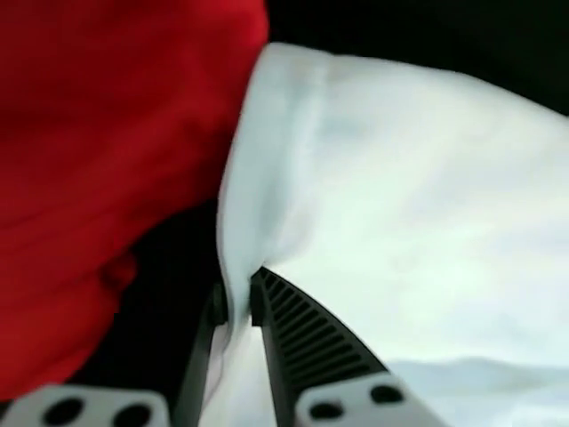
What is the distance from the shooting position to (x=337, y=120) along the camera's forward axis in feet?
0.47

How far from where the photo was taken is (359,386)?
8.5 cm

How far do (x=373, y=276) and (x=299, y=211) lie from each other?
0.145 feet

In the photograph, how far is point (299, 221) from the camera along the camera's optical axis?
0.499ft

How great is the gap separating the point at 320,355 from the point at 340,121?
83mm

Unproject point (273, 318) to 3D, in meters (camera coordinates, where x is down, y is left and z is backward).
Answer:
(0.029, 0.003, -0.112)

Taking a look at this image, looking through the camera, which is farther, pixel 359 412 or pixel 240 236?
pixel 240 236

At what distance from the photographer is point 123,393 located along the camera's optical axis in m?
0.08

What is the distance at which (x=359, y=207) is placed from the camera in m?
0.15

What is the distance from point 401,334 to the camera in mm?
175

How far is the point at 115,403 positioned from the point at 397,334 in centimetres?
12.9

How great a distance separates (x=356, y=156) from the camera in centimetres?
14.6

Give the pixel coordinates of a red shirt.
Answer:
(107,132)

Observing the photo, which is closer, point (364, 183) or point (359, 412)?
point (359, 412)

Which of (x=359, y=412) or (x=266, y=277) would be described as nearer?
(x=359, y=412)

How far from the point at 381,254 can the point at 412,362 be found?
0.180 feet

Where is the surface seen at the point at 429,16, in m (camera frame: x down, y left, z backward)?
(-0.061, -0.045, -0.124)

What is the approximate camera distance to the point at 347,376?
0.09m
